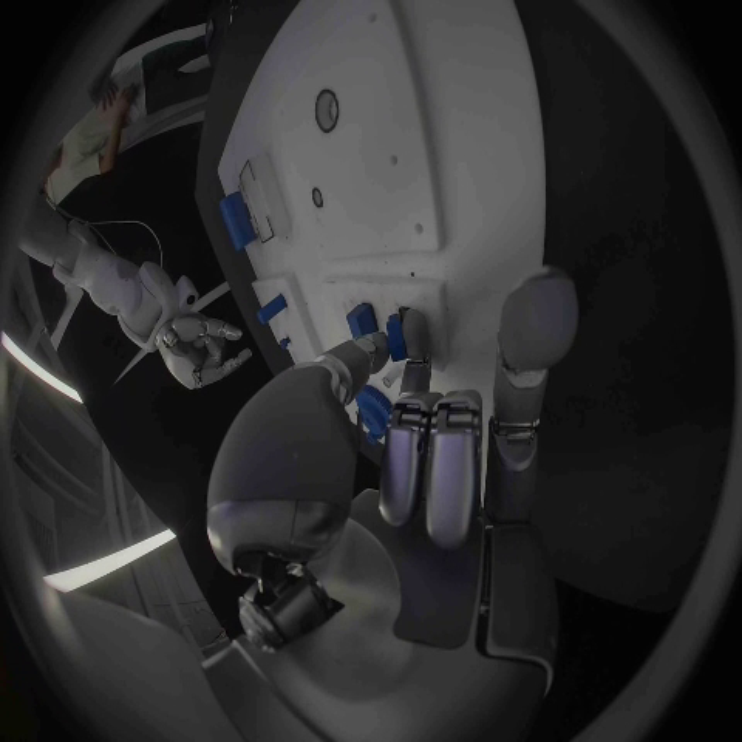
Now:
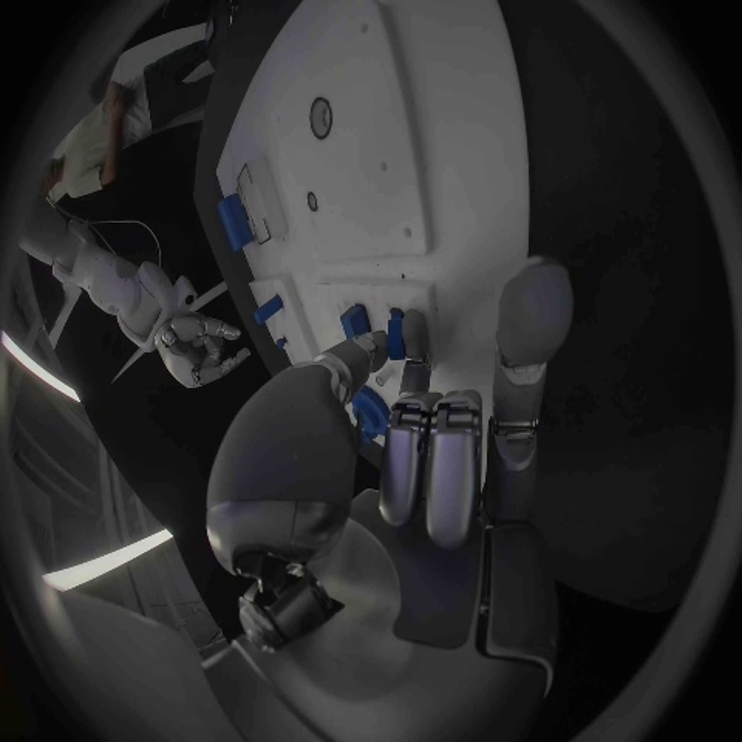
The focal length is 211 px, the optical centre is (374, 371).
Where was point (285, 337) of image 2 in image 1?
[288, 337]
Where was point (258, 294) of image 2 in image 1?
[261, 294]
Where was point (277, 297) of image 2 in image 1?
[280, 296]
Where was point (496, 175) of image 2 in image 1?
[512, 170]
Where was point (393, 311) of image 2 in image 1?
[399, 311]
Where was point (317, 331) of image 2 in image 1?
[321, 330]
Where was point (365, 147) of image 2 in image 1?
[374, 140]
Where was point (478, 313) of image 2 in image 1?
[491, 312]
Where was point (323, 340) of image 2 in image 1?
[327, 340]
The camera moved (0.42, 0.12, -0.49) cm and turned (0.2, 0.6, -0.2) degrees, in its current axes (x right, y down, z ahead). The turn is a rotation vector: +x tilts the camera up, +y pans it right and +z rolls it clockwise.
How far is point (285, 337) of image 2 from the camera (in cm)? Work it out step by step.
Match in image 1: (288, 337)
Lens distortion: small
Without the rotation = (288, 337) rotated by (-0.2, -0.6, 0.2) degrees = (286, 337)
Disparity in x = 286 - 285 = 1 px, too small to triangulate
Depth by eye ≈ 32.4 cm
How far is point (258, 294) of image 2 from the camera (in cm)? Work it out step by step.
Match in image 1: (261, 294)
Lens distortion: too large to triangulate
Depth by eye ≈ 31.8 cm
